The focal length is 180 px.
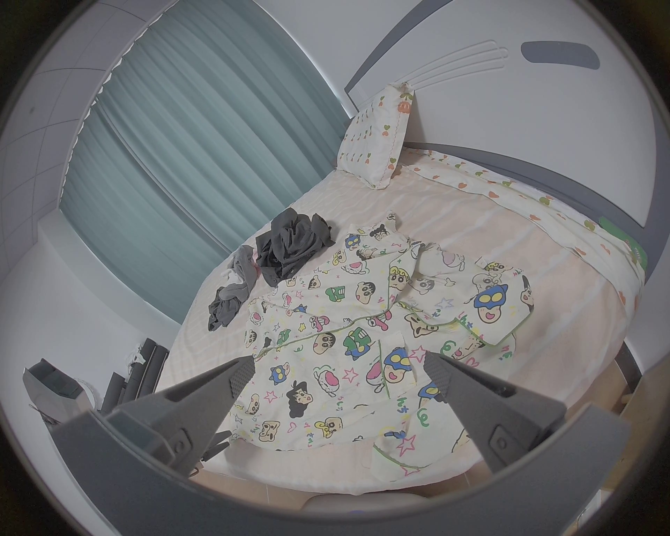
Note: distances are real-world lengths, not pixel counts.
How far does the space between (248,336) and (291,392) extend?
0.25 metres

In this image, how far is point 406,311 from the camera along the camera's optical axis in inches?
10.20

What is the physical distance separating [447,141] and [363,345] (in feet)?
2.23

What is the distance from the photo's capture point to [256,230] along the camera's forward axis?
5.289ft

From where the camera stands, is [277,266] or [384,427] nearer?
[384,427]

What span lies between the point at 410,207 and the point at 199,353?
0.94 m

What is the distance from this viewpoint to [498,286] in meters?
0.18

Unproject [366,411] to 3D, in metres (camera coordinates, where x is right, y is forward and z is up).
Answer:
(0.042, 0.198, -0.188)

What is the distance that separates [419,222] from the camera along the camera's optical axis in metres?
0.38

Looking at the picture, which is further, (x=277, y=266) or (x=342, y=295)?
(x=277, y=266)

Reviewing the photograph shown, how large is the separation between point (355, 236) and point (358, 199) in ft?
0.82

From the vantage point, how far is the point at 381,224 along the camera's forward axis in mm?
405

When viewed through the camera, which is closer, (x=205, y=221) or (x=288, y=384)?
(x=288, y=384)

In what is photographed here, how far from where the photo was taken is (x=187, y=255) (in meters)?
1.57

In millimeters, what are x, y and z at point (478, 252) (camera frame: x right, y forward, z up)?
(245, 256, 27)

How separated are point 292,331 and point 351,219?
37.2 cm

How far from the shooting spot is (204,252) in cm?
161.0

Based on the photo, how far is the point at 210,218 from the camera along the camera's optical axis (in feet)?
4.78

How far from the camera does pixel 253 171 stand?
4.330 feet

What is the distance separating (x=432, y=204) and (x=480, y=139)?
265mm

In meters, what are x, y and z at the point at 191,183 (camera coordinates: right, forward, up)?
(-1.257, 1.237, 0.745)

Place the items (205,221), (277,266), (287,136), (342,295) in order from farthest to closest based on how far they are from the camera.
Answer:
(205,221) > (287,136) > (277,266) > (342,295)

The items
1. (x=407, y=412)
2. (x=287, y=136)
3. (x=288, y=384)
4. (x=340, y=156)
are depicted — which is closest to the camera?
(x=407, y=412)
